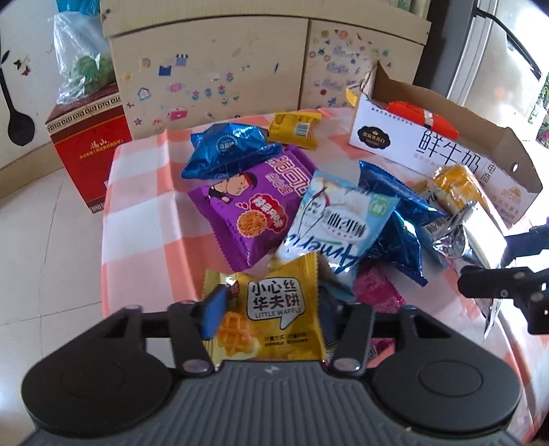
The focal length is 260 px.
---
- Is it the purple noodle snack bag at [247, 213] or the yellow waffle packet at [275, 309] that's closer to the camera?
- The yellow waffle packet
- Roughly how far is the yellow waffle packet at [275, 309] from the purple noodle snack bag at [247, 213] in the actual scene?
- 8.4 cm
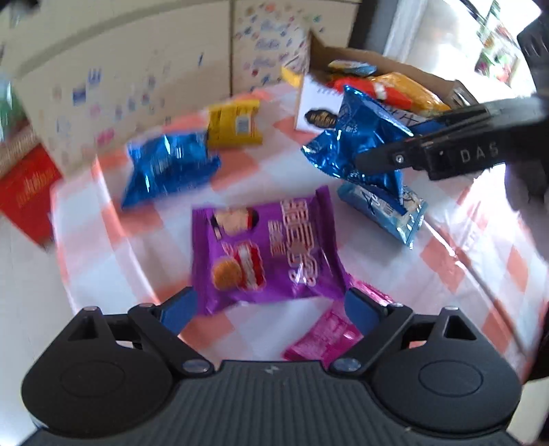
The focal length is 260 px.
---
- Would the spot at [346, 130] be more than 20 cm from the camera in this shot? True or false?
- False
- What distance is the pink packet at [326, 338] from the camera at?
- 16.5 cm
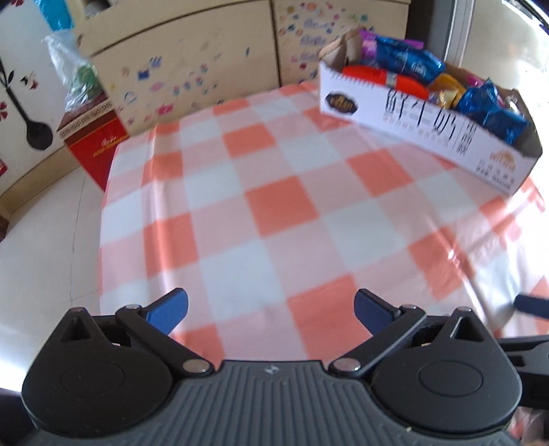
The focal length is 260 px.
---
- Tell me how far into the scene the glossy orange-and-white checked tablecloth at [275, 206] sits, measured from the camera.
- 23.3 cm
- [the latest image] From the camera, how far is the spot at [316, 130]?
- 28.9 cm
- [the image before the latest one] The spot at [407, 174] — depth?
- 26.9 cm
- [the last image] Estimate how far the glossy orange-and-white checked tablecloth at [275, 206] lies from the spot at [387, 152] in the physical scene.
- 14.5 cm
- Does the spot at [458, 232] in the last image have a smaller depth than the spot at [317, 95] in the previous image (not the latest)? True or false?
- True
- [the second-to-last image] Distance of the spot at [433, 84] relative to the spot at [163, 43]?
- 44.0 cm
